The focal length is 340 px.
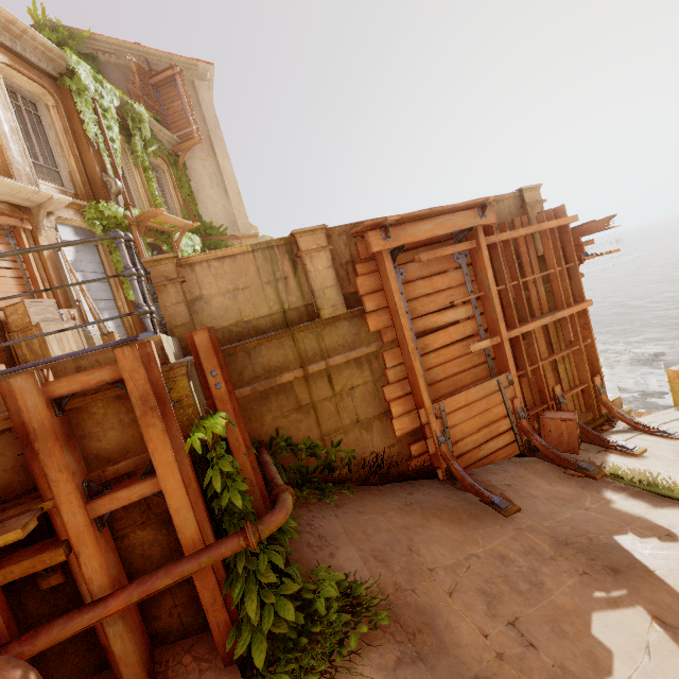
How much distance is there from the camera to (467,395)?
20.2 feet

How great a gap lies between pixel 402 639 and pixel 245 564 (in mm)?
1682

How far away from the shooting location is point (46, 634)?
246 cm

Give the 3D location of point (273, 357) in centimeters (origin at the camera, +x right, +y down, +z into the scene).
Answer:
(-104, 28, 535)

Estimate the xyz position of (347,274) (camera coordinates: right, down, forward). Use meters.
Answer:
(0.14, -1.14, 5.92)

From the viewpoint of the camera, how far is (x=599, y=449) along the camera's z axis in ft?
20.9

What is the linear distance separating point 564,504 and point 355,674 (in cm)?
370

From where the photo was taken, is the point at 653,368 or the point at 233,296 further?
the point at 653,368

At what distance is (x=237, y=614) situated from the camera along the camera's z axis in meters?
3.06

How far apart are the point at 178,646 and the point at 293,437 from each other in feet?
9.02

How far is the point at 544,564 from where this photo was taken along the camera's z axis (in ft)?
12.6

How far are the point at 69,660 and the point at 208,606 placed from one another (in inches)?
46.4

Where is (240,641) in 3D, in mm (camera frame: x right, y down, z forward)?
(-850, 2586, 2908)

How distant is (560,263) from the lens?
23.8ft

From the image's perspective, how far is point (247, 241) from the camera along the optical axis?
17.2 meters

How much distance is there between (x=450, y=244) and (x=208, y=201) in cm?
1396

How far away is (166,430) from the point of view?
2.86 m

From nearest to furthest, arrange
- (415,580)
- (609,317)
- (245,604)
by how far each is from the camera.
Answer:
1. (245,604)
2. (415,580)
3. (609,317)

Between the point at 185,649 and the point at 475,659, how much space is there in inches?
102

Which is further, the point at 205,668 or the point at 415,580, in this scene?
the point at 415,580

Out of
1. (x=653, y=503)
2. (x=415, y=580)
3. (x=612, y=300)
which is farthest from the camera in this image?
(x=612, y=300)

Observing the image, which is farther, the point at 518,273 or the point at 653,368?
the point at 653,368

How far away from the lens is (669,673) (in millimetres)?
2695
